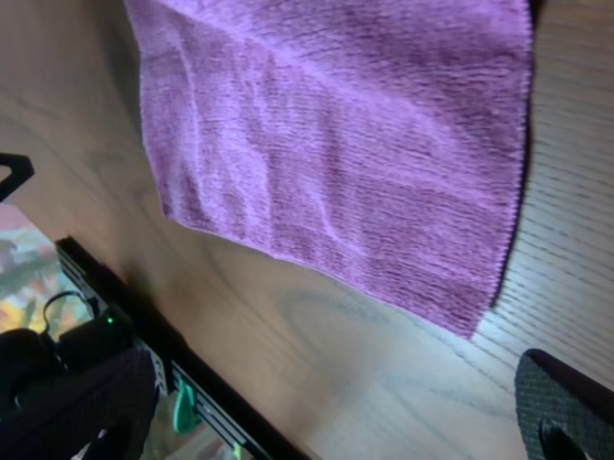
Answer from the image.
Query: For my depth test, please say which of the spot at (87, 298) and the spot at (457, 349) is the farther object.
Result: the spot at (87, 298)
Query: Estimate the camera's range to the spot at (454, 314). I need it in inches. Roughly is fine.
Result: about 8 inches
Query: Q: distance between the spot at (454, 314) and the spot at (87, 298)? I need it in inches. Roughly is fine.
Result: about 21 inches
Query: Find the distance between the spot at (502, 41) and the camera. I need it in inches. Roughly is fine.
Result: about 6 inches
